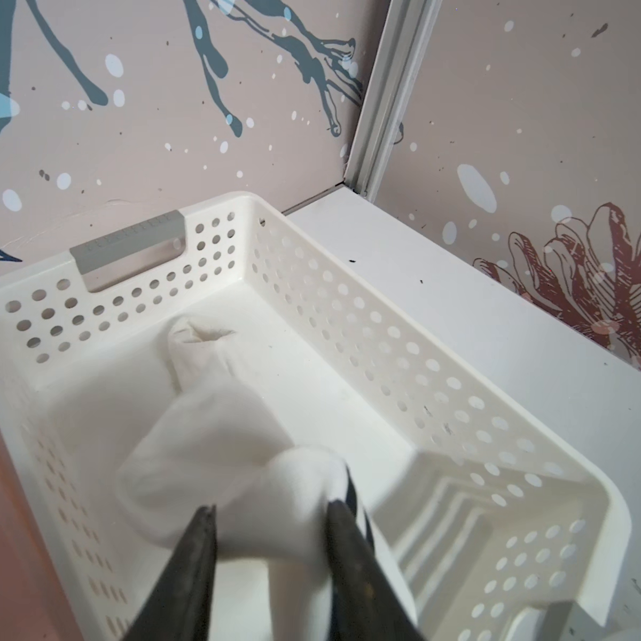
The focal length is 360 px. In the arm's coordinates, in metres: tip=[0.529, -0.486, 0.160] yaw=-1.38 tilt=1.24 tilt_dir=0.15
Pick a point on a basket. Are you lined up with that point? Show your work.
Basket: pixel (366, 311)
Spot straight below the gripper: (267, 516)
Gap right in the image ~ 0.076 m
Gap up in the image ~ 0.142 m
Image right, in the arm's axes = (cos(yaw), sin(yaw)) = (cos(-1.38), sin(-1.38)) = (0.190, -0.982)
Image up, in the arm's axes = (-sin(yaw), cos(yaw)) = (0.982, 0.190)
Move = gap right * image right + gap up * image up = 0.076 * (0.190, -0.982) + 0.142 * (0.982, 0.190) = (0.154, -0.048) m
New position = tip + move = (0.529, -0.486) + (0.154, -0.048) = (0.683, -0.534) m
Distance to move = sqrt(0.154**2 + (-0.048)**2) = 0.161 m
Lined up (within 0.02 m)? 0.161 >= 0.02, so no
